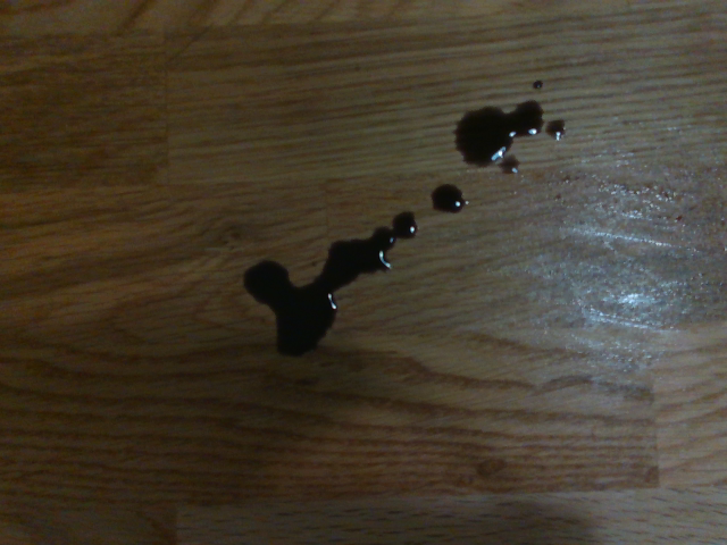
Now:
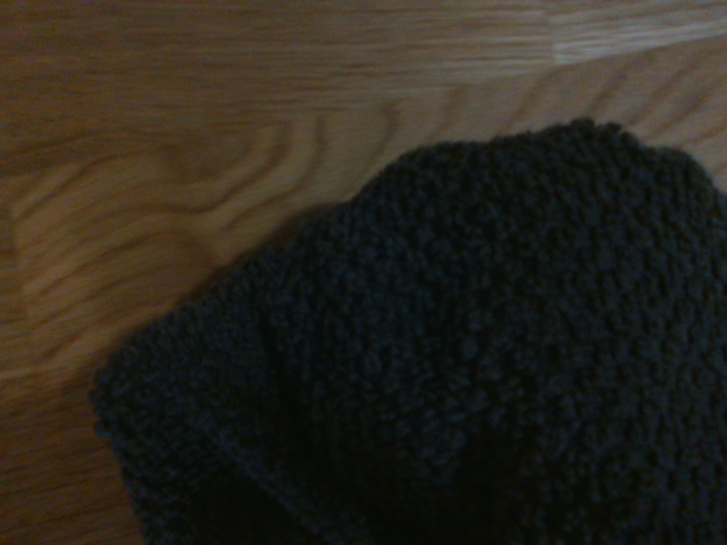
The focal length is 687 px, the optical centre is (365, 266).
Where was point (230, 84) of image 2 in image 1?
out of view
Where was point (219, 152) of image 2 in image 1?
out of view
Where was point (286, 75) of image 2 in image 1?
out of view
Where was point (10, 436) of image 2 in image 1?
out of view
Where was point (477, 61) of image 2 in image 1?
out of view
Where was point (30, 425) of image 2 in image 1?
out of view
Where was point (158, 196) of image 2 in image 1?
out of view
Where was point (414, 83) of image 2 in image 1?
out of view
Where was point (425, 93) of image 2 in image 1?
out of view
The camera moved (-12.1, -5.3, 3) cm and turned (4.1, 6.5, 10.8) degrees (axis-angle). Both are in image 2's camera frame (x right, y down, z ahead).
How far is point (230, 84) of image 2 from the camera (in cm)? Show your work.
Same point in image 1: out of view, so can't triangulate
Depth: about 18.9 cm
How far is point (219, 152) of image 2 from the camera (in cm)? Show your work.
Same point in image 1: out of view, so can't triangulate
Depth: about 18.6 cm
